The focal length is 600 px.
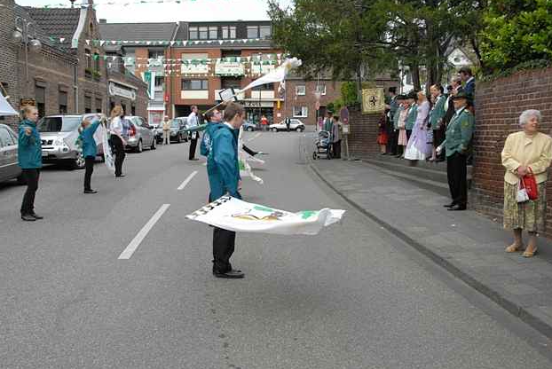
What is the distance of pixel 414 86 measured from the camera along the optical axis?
20.1 m

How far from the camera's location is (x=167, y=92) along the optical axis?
71792 millimetres

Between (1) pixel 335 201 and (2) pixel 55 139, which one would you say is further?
(2) pixel 55 139

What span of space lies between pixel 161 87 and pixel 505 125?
66100 millimetres

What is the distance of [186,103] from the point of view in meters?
72.5

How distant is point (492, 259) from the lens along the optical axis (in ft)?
22.7

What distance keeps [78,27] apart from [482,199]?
29959mm

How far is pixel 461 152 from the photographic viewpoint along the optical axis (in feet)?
33.1

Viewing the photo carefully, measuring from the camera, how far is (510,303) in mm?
5320

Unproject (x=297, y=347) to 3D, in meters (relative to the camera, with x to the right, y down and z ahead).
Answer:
(0.16, 1.19, 4.39)

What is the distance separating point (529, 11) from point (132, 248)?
22.8 ft

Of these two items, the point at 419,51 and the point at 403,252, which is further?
the point at 419,51

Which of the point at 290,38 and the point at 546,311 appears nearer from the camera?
the point at 546,311

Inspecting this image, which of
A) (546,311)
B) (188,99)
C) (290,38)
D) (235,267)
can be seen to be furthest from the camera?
(188,99)

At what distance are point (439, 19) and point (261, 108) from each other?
59668mm

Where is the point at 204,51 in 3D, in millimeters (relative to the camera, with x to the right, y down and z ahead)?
(-8333, -15579, 70115)

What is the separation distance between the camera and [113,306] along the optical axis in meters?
5.30

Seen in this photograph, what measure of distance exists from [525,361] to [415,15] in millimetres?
12068

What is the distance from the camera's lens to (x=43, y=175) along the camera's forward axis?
1691 centimetres

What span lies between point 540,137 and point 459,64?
8.01 meters

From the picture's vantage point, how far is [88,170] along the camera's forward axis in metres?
12.9

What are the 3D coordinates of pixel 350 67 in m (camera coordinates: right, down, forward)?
(2.54, -4.01, 20.64)

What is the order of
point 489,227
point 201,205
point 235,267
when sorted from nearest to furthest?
point 235,267 → point 489,227 → point 201,205
